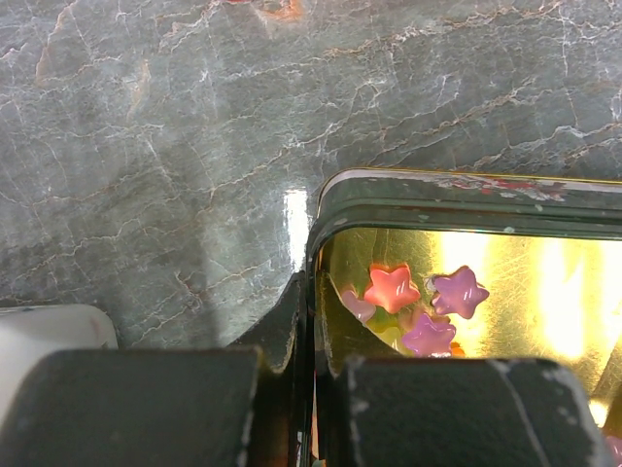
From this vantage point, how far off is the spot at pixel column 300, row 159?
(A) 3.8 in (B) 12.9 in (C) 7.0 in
C
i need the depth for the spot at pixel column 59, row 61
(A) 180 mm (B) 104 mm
A
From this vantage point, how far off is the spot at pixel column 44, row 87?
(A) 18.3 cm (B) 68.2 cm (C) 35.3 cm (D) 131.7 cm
A
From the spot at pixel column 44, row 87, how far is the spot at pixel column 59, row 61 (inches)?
0.6 in.
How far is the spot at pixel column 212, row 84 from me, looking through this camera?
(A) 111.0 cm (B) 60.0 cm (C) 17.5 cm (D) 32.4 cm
C
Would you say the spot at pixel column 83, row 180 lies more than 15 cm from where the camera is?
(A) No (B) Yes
B
